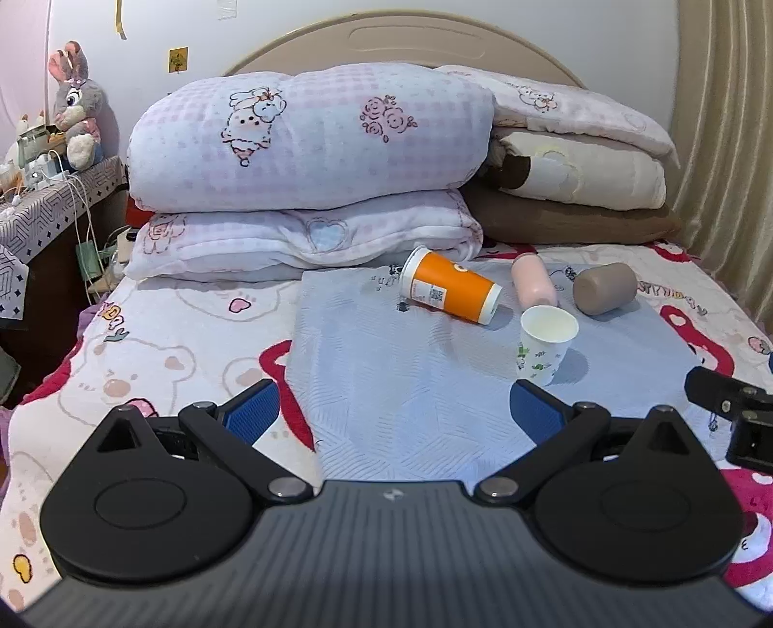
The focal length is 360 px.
**If someone slid the grey-blue cloth at pixel (401, 389) over to the large orange cup at pixel (436, 282), would it travel up or down in the frame? Answer in JSON.**
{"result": "up"}

**Is the large orange cup at pixel (436, 282) thinner than 11 cm across? Answer in JSON.**
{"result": true}

